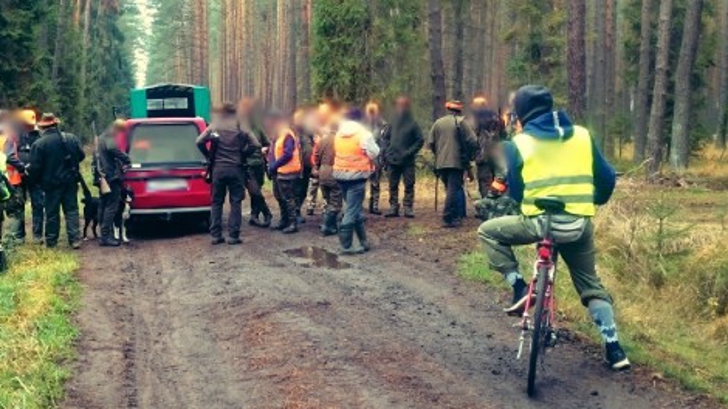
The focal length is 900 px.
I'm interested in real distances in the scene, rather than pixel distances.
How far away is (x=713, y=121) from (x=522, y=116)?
145 feet

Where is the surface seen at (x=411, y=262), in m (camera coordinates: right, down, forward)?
(0.58, 0.73, 11.64)

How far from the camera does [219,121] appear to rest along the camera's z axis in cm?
1299

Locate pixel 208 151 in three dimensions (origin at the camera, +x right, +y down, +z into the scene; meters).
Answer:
(-2.24, -0.77, 12.85)

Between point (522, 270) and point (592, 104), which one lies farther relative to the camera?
point (592, 104)

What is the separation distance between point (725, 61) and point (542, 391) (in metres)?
27.0

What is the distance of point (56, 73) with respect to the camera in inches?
1371

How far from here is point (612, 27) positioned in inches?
1508

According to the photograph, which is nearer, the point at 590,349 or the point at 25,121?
the point at 590,349

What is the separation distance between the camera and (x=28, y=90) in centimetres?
2622

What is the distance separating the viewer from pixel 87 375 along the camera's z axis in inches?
282

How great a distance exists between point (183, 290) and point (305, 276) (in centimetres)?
146

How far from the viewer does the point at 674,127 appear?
73.4 feet

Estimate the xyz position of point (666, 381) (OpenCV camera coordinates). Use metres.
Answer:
(2.24, 1.32, 7.18)

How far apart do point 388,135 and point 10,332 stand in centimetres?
831

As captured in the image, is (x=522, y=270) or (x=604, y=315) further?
(x=522, y=270)

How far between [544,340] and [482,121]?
822cm

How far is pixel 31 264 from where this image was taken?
38.2ft

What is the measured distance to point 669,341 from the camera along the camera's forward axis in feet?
28.0

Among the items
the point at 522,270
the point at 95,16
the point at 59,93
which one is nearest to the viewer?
the point at 522,270

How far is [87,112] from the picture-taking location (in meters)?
44.5

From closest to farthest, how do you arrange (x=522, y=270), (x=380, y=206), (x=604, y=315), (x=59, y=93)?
(x=604, y=315), (x=522, y=270), (x=380, y=206), (x=59, y=93)

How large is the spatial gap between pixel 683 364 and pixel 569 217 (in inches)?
66.9
